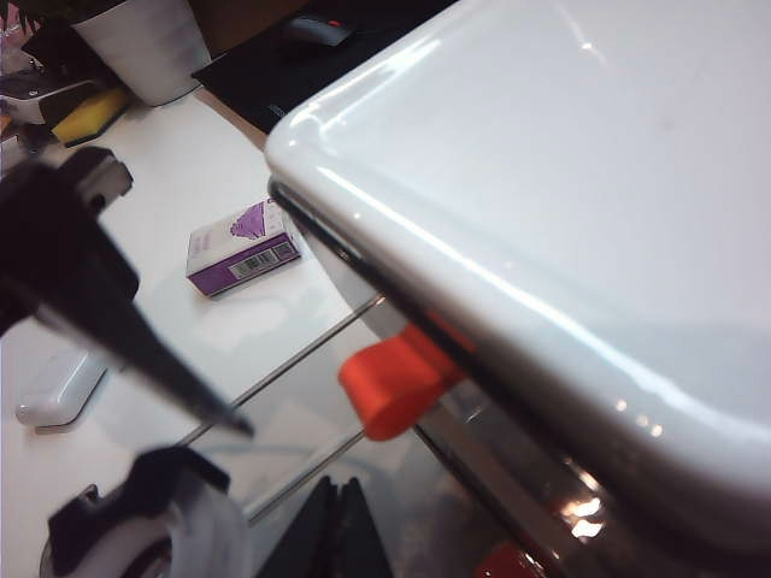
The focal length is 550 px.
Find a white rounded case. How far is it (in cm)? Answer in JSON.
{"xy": [60, 385], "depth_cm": 34.7}
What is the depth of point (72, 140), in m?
0.818
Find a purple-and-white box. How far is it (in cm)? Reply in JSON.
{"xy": [242, 252], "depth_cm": 36.8}
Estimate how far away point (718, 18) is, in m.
0.098
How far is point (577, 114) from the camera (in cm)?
9.3
